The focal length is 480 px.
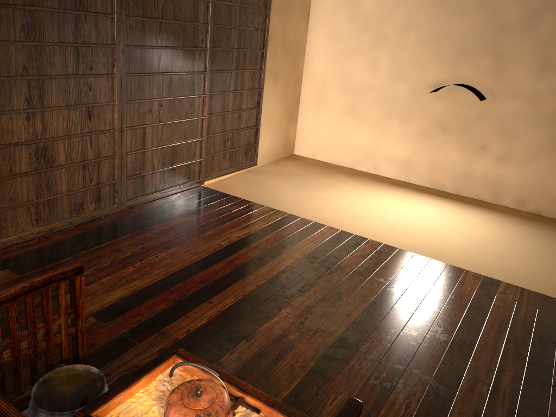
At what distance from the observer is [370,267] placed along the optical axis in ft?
10.4

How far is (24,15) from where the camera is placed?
2694 mm

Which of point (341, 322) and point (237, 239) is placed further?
point (237, 239)

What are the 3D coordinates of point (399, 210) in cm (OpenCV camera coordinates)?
(112, 15, 442)

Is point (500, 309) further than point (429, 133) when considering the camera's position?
No

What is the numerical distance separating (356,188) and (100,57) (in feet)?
9.01

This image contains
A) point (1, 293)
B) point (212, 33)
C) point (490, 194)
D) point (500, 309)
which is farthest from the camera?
point (490, 194)

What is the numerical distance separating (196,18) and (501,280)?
301cm

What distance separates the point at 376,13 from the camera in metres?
5.04

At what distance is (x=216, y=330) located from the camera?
236 centimetres

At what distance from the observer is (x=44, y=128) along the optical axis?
2.97 meters

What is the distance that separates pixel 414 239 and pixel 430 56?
2081mm

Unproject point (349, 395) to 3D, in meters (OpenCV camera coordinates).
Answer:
(0.30, 0.85, 2.03)

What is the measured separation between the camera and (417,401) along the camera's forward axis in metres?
2.03

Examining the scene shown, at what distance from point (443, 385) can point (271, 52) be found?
12.3 ft

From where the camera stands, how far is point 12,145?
2809 mm

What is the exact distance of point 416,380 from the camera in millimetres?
2159

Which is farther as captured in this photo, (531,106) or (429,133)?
(429,133)

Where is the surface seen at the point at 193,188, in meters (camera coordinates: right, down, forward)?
(-0.76, -0.06, 4.32)

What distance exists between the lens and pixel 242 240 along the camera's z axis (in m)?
3.38

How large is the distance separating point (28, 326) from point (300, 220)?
239 cm

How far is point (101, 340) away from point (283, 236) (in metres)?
1.60

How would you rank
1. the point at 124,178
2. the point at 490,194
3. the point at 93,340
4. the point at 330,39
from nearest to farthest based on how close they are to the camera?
the point at 93,340, the point at 124,178, the point at 490,194, the point at 330,39
